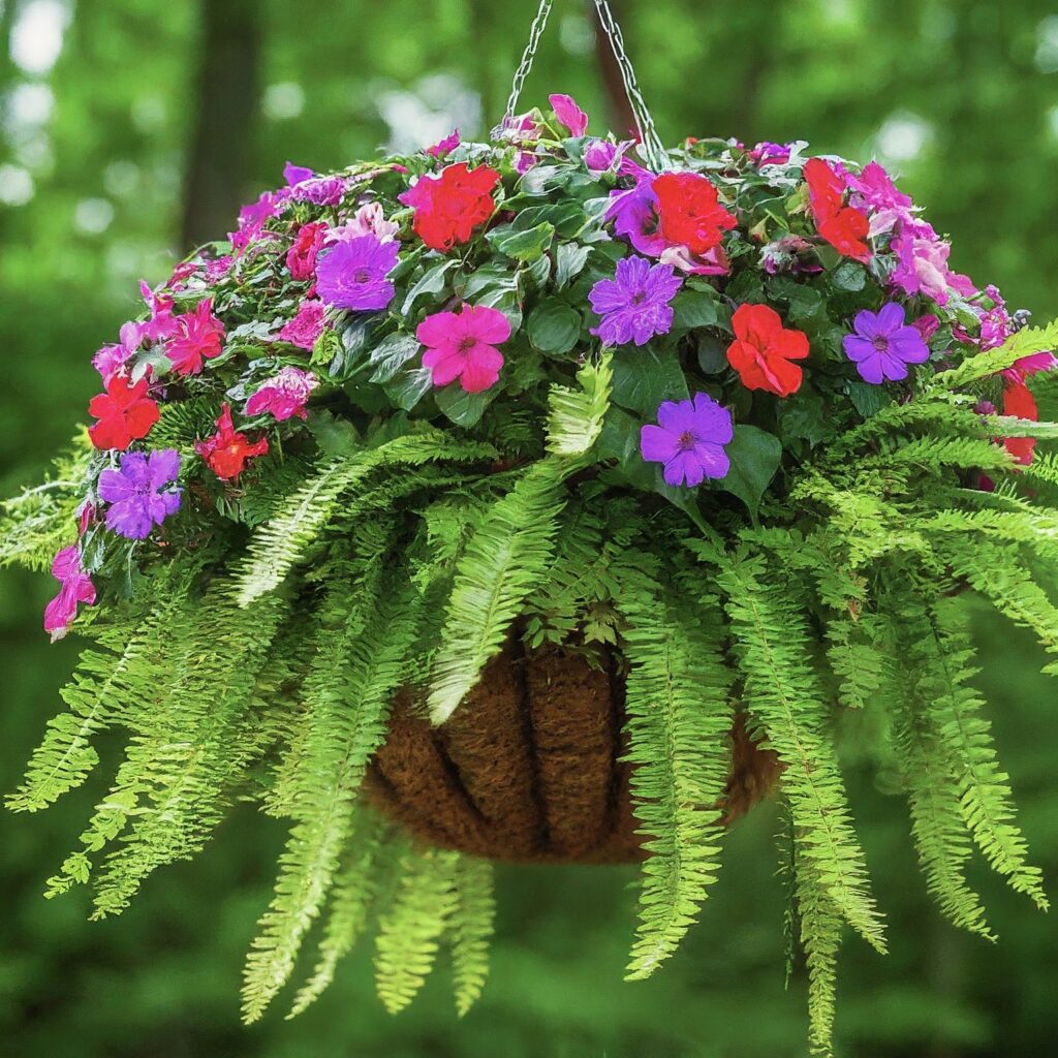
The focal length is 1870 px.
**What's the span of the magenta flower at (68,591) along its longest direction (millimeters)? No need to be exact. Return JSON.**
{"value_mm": 60}

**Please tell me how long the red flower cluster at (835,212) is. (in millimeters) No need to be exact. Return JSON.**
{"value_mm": 64}

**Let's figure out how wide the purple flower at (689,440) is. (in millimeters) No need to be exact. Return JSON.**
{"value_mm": 49}

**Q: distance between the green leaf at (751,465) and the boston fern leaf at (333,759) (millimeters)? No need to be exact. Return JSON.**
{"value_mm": 277}

